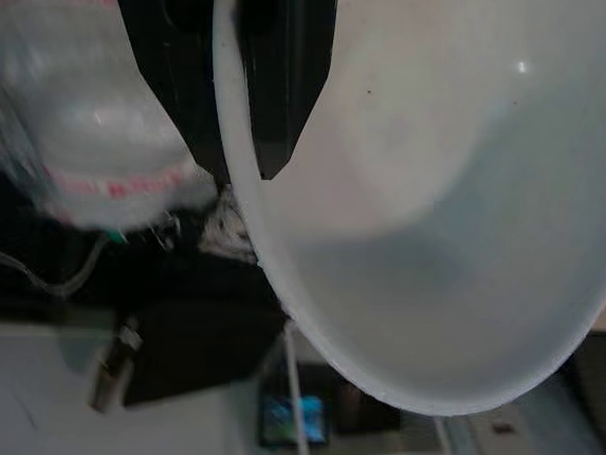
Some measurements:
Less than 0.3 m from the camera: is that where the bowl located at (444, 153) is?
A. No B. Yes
B
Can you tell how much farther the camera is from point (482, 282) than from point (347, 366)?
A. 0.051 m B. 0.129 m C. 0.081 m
A
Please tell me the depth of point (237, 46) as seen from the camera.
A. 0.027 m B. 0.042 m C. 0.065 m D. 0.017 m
C
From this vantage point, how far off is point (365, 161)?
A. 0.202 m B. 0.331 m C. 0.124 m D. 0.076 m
C
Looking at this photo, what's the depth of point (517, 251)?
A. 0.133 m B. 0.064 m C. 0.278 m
A
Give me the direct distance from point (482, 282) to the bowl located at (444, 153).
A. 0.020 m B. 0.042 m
B
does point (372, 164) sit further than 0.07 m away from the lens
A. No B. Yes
B
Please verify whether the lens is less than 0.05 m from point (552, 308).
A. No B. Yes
A
